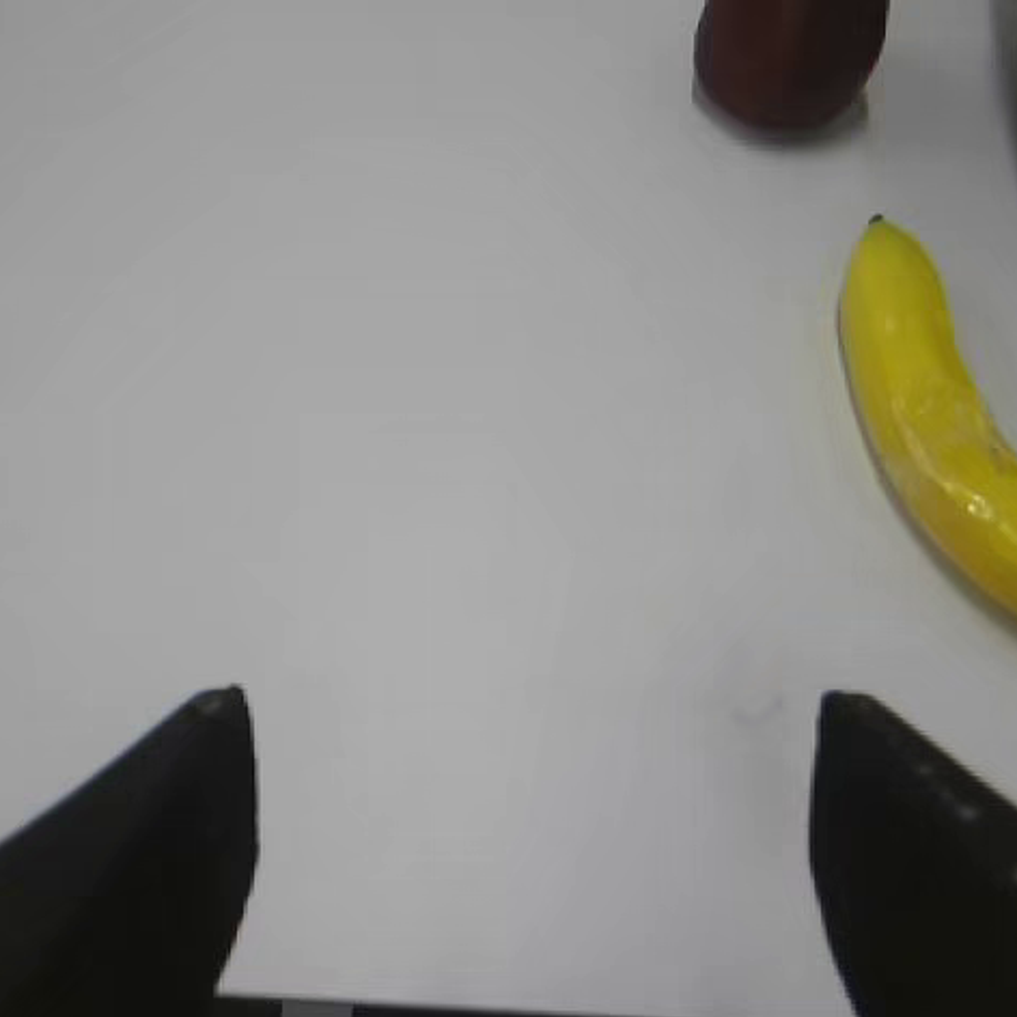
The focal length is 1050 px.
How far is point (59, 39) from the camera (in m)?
0.502
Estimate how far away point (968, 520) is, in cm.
35.4
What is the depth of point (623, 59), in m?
0.497
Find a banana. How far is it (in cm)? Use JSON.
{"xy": [968, 490], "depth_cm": 35.5}
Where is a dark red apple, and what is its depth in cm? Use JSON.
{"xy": [781, 63], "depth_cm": 42.4}
